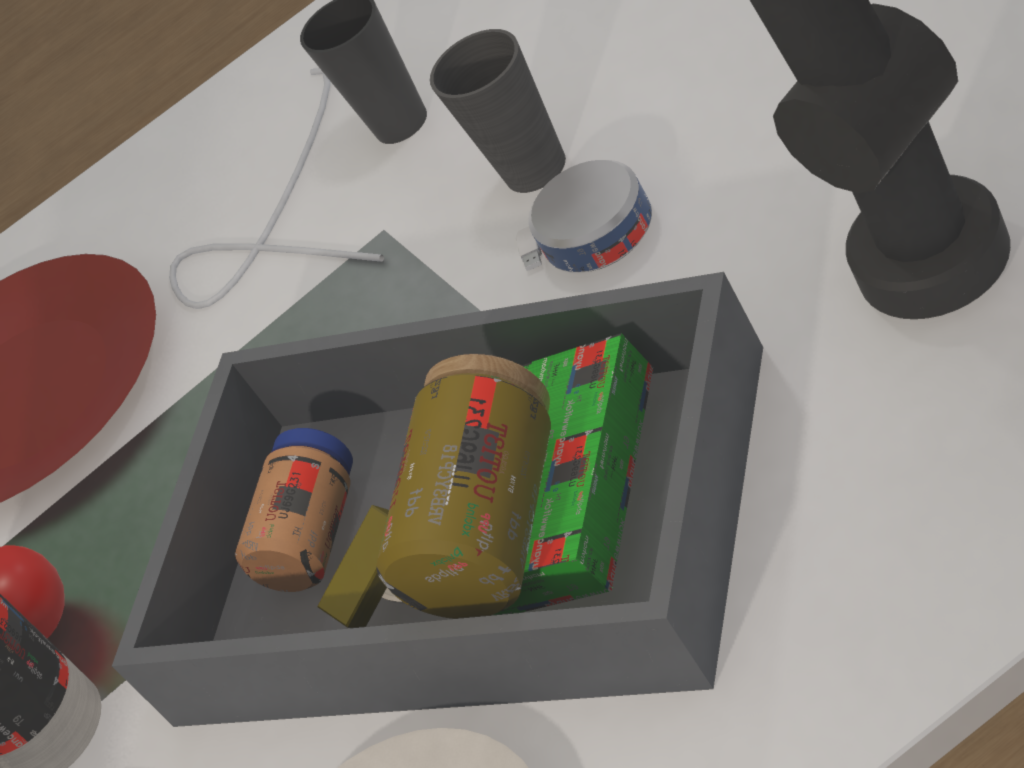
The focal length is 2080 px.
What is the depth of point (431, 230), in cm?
158.6
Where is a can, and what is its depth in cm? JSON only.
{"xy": [590, 216], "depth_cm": 146.2}
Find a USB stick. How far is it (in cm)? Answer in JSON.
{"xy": [528, 249], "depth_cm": 151.0}
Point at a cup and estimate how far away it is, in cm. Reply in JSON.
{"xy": [500, 107], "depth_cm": 149.7}
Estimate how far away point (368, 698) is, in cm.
128.5
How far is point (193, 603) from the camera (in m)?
1.38
